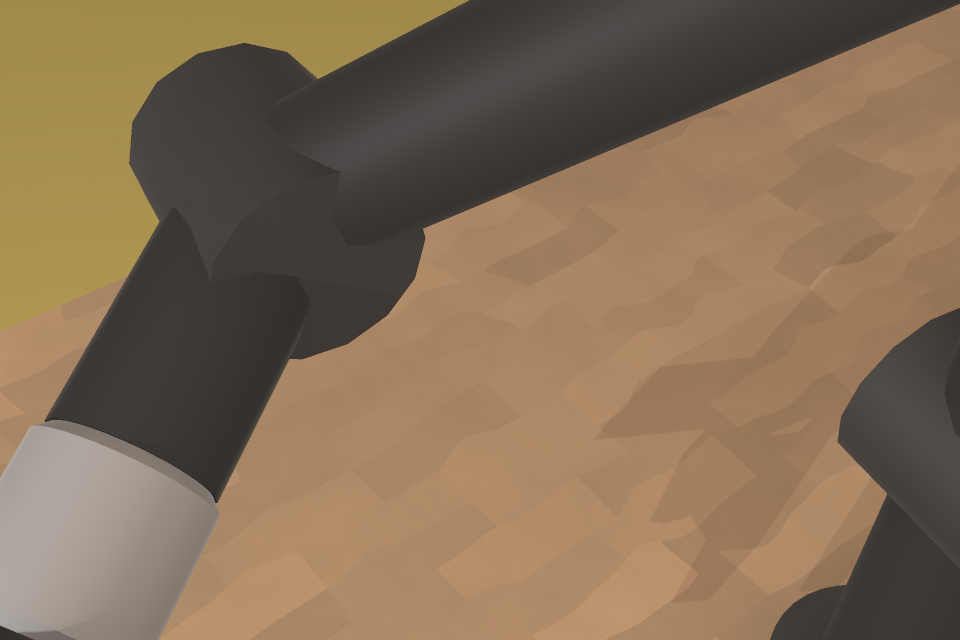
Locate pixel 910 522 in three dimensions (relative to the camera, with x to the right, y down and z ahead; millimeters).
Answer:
(110, 52, 301)

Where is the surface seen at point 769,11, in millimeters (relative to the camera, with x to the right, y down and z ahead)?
(51, -54, 207)

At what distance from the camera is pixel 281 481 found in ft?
1.493

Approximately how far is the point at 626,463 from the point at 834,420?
92 millimetres

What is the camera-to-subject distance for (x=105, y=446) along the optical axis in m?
0.233

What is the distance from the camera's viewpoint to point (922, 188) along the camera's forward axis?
606 mm

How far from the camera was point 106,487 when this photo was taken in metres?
0.231

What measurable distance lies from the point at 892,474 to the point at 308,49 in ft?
6.262

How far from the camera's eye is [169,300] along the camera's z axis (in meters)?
0.249

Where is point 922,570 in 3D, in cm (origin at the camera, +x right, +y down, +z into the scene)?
(11.4, 6.4, 30.4)

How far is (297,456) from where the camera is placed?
0.464 metres

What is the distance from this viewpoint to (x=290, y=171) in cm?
24.8

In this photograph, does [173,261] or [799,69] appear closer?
[799,69]

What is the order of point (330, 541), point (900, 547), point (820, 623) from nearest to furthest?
point (900, 547)
point (820, 623)
point (330, 541)

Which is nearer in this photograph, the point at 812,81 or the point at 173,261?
the point at 173,261

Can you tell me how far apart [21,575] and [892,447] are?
7.86 inches

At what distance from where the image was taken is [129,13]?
2.149 metres

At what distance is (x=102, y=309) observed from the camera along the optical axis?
519 mm

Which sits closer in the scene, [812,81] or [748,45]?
[748,45]

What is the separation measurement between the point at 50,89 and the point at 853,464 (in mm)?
1780

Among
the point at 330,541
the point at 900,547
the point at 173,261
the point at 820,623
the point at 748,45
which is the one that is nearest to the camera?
the point at 748,45

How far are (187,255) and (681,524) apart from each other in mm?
256

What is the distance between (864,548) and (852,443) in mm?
45
